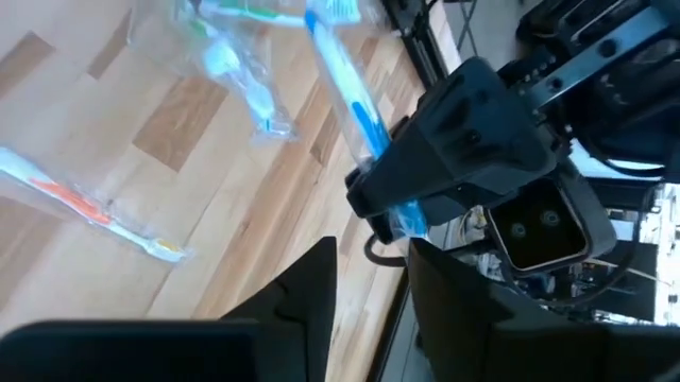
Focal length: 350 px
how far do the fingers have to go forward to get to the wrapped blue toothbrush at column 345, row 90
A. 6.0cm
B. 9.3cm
A
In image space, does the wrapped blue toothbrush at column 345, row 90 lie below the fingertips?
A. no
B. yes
A
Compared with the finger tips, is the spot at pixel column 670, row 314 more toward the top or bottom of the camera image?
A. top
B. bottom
B
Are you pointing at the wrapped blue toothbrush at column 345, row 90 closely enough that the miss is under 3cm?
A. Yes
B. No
B
